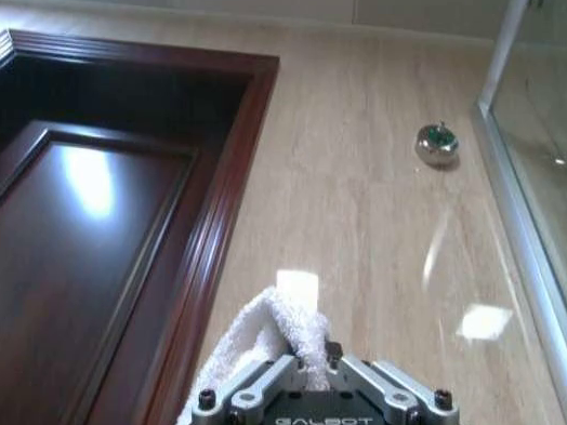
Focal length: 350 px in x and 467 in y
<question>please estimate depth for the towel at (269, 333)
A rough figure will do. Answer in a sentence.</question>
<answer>The photo places the towel at (269, 333) at a depth of 0.21 m.</answer>
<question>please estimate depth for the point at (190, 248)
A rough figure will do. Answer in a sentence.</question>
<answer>The photo places the point at (190, 248) at a depth of 0.63 m.</answer>
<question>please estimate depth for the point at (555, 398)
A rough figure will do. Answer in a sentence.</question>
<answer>The photo places the point at (555, 398) at a depth of 0.47 m.</answer>
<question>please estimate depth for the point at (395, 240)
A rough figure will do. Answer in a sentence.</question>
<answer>The photo places the point at (395, 240) at a depth of 0.65 m.</answer>
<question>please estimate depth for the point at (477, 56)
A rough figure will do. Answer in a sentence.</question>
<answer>The photo places the point at (477, 56) at a depth of 1.10 m.</answer>
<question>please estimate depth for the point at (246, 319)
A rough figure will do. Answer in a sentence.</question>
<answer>The photo places the point at (246, 319) at a depth of 0.22 m.</answer>
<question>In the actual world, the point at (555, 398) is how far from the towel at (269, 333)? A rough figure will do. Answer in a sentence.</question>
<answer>The distance of the point at (555, 398) from the towel at (269, 333) is about 0.49 m.</answer>
